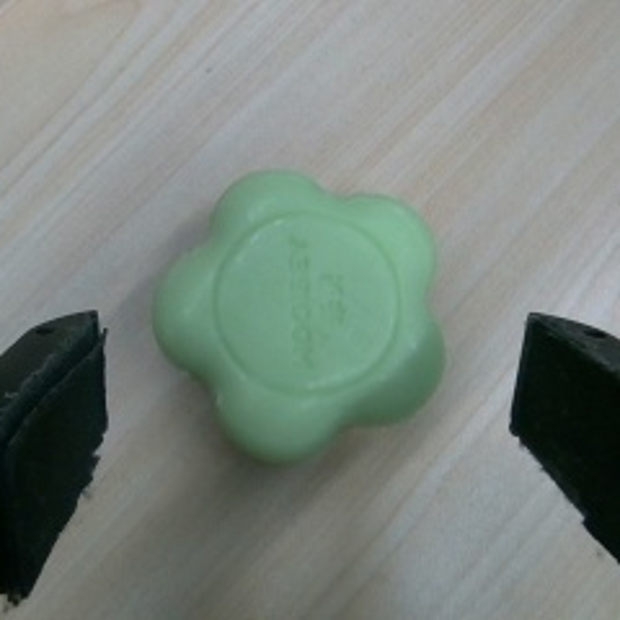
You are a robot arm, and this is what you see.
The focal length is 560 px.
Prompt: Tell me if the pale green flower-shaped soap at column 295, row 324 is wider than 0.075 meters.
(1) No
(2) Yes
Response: 1

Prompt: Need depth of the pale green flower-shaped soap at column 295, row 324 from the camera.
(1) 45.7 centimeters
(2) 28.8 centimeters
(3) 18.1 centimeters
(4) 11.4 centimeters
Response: 4

